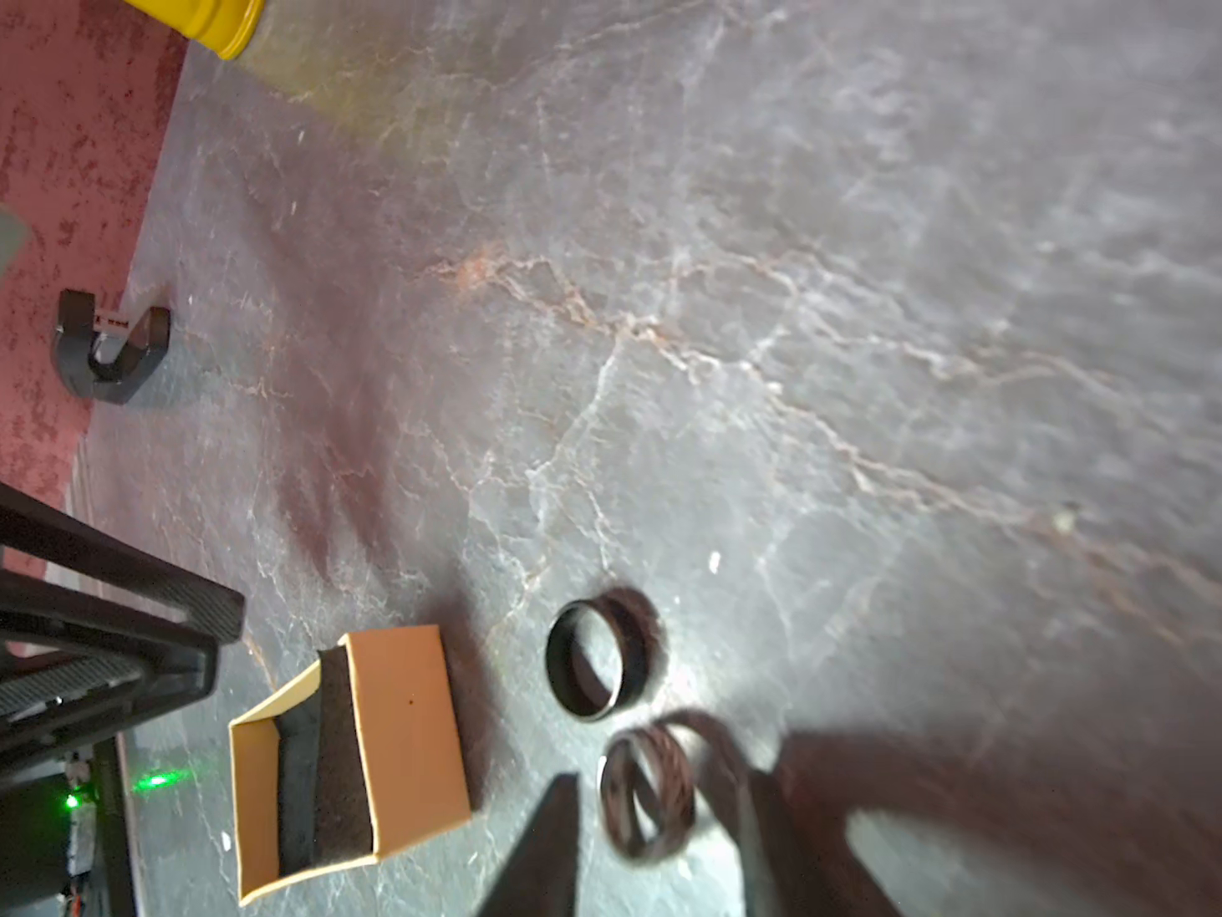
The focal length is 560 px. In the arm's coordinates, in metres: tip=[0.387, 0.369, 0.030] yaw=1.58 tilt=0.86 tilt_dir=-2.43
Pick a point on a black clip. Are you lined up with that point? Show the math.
Black clip: at (109, 348)
Spot straight below the gripper: (669, 803)
Error right in the picture ≈ -0.400 m
Error up in the picture ≈ 0.166 m
Picture right, in the arm's axes = (cos(yaw), sin(yaw)) = (cos(1.58), sin(1.58)) = (-0.009, 1.000)
Picture up, in the arm's axes = (-sin(yaw), cos(yaw)) = (-1.000, -0.009)
Move = error right * picture right + error up * picture up = -0.400 * (-0.009, 1.000) + 0.166 * (-1.000, -0.009) = (-0.162, -0.401) m
Target = tip + move = (0.387, 0.369) + (-0.162, -0.401) = (0.225, -0.032) m
Length of the move = sqrt((-0.162)^2 + (-0.401)^2) = 0.432 m
Lined up (within 0.02 m)? 0.432 >= 0.02, so no
